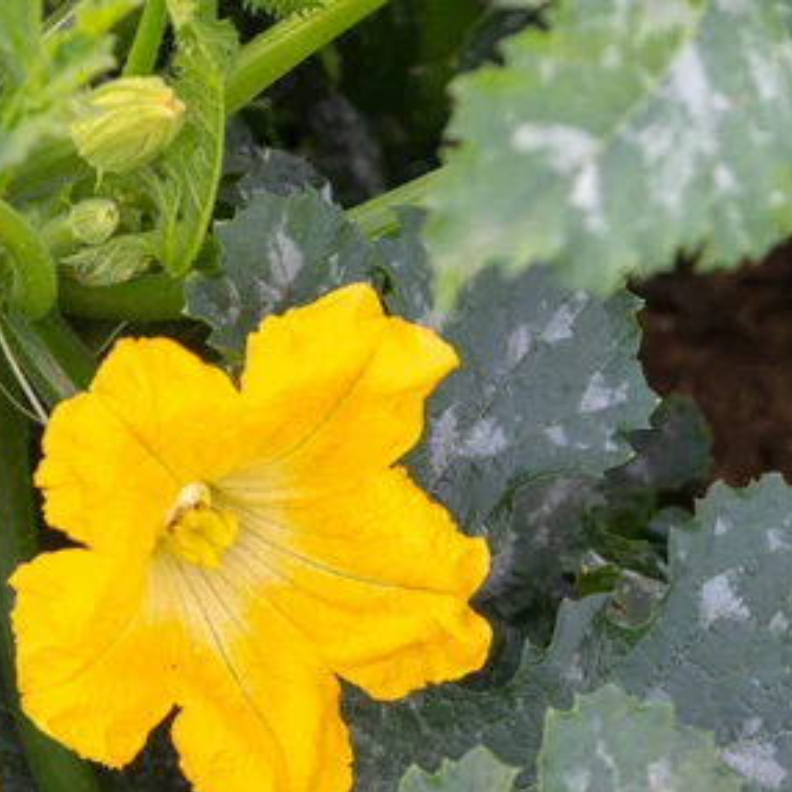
(1) Teleop here, how wide is the flower petal near x=369, y=580 so I can set the jaws?
A) 1.6 centimetres
B) 3.0 centimetres
C) 5.5 centimetres
D) 10.0 centimetres
Solution: C
(2) Please report the distance between the lens and the flower petal near x=369, y=580.
A) 131.5 centimetres
B) 87.0 centimetres
C) 57.6 centimetres
Solution: B
(3) Set the gripper width for the yellow zucchini flower near x=245, y=558: how wide is it?
A) 25.8 centimetres
B) 8.6 centimetres
C) 14.9 centimetres
D) 5.0 centimetres
Solution: C
